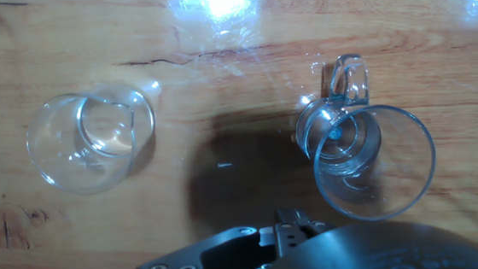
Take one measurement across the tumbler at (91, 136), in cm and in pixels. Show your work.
Real size ≈ 11.1 cm
Edges: (82, 92), (104, 190)
Apparent size = √((104 − 82)² + (190 − 92)²) = 100 px
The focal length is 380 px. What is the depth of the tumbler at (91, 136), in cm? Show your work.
Distance = focal length × real size / apparent size = 380 × 11.1 / 100 = 42.2 cm
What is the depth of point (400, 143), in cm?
40.0
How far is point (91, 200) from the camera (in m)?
0.438
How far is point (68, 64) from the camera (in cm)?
40.6
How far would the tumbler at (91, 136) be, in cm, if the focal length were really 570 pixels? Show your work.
Distance = focal length × real size / apparent size = 570 × 11.1 / 100 = 63.3 cm
